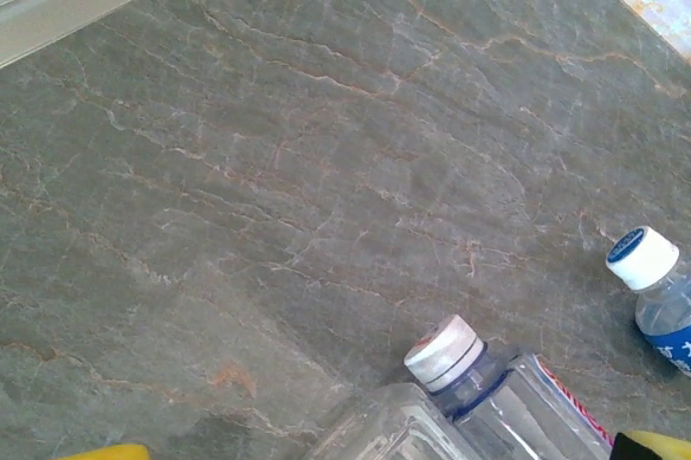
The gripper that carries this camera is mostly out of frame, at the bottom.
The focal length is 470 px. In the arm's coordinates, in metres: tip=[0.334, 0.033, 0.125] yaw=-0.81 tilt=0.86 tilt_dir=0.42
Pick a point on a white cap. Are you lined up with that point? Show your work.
White cap: at (451, 348)
Going straight down, the gripper lands at: (282, 454)
Offset right in the image ≈ 0.058 m
Offset up in the image ≈ 0.041 m
Image right, in the arm's axes = (cos(yaw), sin(yaw)) = (cos(-0.81), sin(-0.81)) = (0.689, -0.724)
Image up, in the arm's axes = (-sin(yaw), cos(yaw)) = (0.724, 0.689)
Move = offset right × image right + offset up × image up = 0.058 × (0.689, -0.724) + 0.041 × (0.724, 0.689) = (0.070, -0.014) m
Target = tip + move = (0.334, 0.033) + (0.070, -0.014) = (0.404, 0.019) m
Length of the move = √(0.070² + (-0.014)²) = 0.071 m
Lined up (within 0.02 m)? 0.071 ≥ 0.02, so no
